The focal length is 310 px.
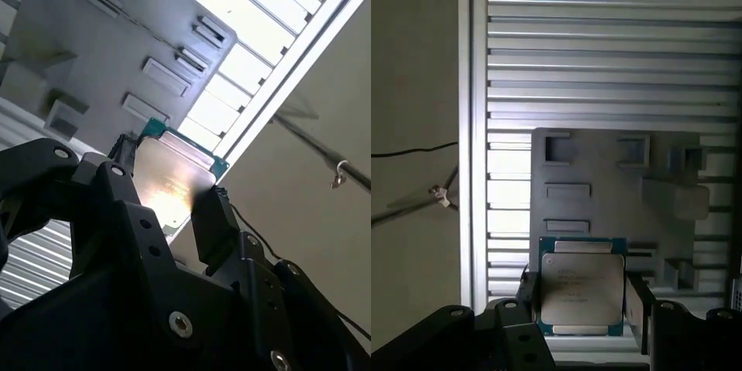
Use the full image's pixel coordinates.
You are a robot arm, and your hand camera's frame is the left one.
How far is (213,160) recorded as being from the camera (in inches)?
5.65

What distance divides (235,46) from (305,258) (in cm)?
147.9

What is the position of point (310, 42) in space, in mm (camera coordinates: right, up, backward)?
(143, 165, -362)

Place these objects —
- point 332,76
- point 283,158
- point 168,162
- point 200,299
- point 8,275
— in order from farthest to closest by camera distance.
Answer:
1. point 283,158
2. point 332,76
3. point 8,275
4. point 168,162
5. point 200,299

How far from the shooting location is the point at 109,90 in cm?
35.7

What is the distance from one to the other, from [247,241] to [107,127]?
0.304 meters

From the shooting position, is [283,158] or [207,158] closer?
[207,158]

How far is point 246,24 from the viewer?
34.7cm

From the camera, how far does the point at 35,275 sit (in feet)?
1.619

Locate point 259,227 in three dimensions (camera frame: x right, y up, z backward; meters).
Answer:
(0.357, -0.203, -1.503)

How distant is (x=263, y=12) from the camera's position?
1.125ft

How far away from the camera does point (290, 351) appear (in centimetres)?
7.3

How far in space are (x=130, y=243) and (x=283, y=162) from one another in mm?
1343

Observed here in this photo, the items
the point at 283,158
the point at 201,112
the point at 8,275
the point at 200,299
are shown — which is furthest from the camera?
the point at 283,158

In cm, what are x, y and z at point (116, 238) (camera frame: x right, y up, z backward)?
(-1.9, -1.4, -8.2)

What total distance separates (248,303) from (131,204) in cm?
4.2

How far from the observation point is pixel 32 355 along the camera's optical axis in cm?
5.1

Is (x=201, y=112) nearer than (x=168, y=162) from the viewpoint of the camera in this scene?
No

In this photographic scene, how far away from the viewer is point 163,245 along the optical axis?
0.081 m

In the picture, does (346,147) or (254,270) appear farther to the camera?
(346,147)

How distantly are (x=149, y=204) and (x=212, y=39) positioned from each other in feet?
0.788

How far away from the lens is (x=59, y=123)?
355 mm

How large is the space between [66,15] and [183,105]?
0.162 meters
